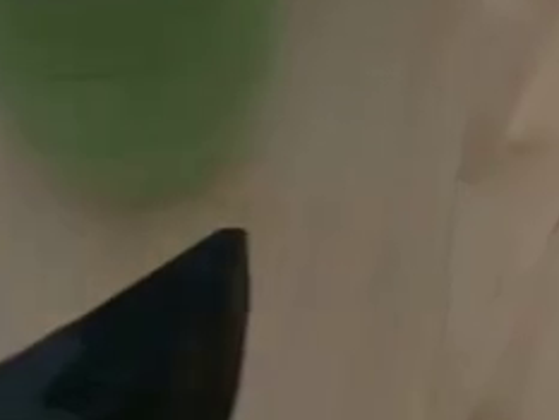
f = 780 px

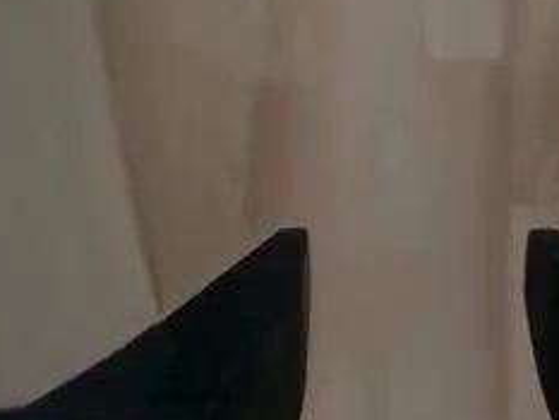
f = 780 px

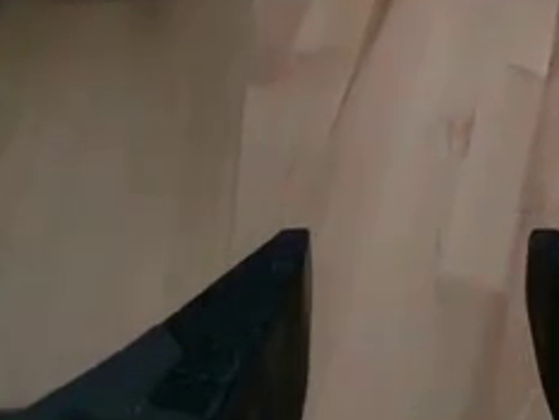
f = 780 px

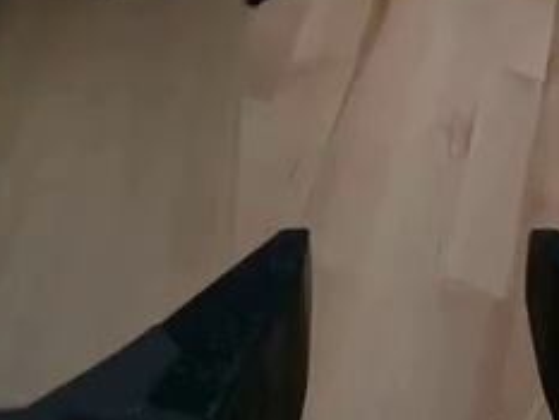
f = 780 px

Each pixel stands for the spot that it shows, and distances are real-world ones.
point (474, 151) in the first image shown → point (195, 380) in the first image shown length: 14 inches.
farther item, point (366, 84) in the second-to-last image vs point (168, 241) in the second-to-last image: Point (366, 84) in the second-to-last image.
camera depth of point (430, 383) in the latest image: 17 inches.
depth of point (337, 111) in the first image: 10 inches.
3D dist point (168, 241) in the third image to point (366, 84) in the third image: 11 inches.
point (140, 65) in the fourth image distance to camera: 13 inches.
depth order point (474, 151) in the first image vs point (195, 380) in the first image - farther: Point (474, 151) in the first image.
